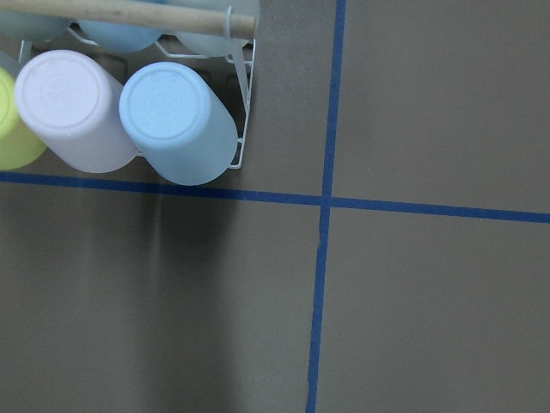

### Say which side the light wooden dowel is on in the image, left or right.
left

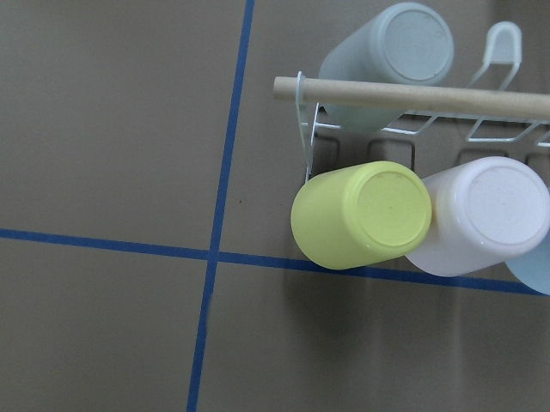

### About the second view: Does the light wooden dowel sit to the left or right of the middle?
right

